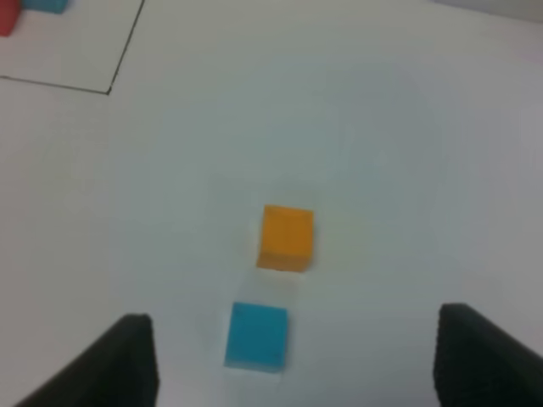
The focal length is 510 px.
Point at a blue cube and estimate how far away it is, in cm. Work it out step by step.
Position in the image: (259, 326)
Edges: (253, 369), (262, 306)
Size in the image = sqrt((262 - 253)^2 + (369 - 306)^2) = 64 px
Real size: about 4.3 cm
Distance from the camera = focal length * real size / size in the image = 510 * 4.3 / 64 = 34.3 cm
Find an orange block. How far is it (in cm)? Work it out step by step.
Position in the image: (287, 226)
Edges: (283, 269), (291, 208)
Size in the image = sqrt((291 - 283)^2 + (269 - 208)^2) = 62 px
Real size: about 5.1 cm
Distance from the camera = focal length * real size / size in the image = 510 * 5.1 / 62 = 42.0 cm
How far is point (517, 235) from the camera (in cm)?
46.6
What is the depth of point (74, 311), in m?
0.388
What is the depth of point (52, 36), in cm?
52.1
